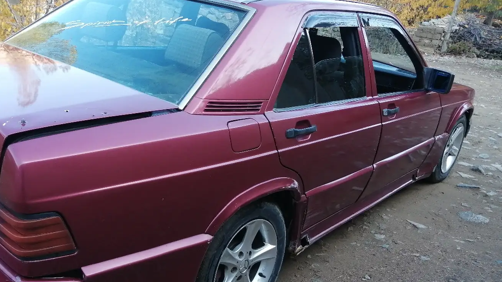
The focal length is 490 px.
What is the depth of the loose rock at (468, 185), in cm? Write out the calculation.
Opposite edges: (456, 184), (480, 187)
Actual span ≈ 24.9 cm
Span in the image = √((480 − 456)² + (187 − 184)²) = 24 px
Depth = focal length × actual span / span in the image = 490 × 24.9 / 24 = 508.4 cm
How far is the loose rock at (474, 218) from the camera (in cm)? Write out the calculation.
Opposite edges: (458, 212), (488, 221)
Actual span ≈ 27.9 cm
Span in the image = √((488 − 458)² + (221 − 212)²) = 31 px
Depth = focal length × actual span / span in the image = 490 × 27.9 / 31 = 441.0 cm
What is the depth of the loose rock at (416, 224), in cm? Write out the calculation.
Opposite edges: (406, 219), (427, 227)
Actual span ≈ 18.8 cm
Span in the image = √((427 − 406)² + (227 − 219)²) = 22 px
Depth = focal length × actual span / span in the image = 490 × 18.8 / 22 = 418.7 cm
